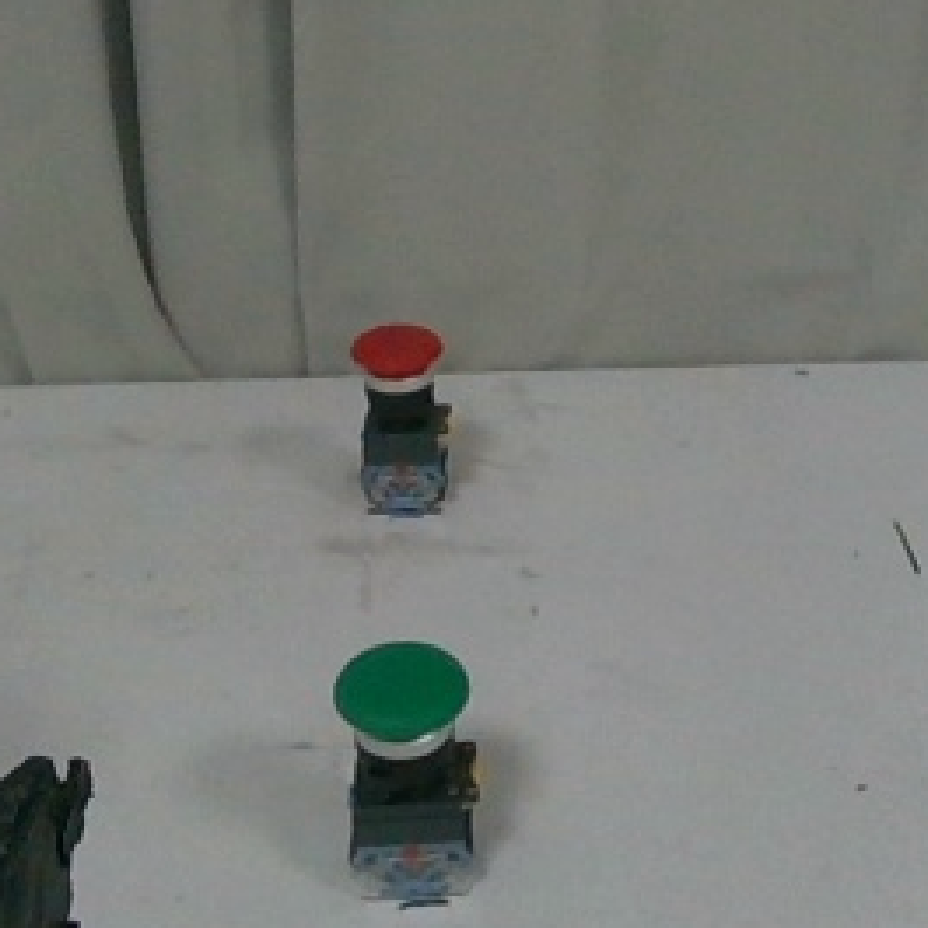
the green button at pixel (x=397, y=695), width
Give it in cm. 3.7 centimetres
How far into the scene is the green button at pixel (x=397, y=695), counting from the camera (cm)? 38.7 centimetres
The red-capped button at pixel (x=397, y=348) and the green button at pixel (x=397, y=695): distance (cm)? 21.7 centimetres
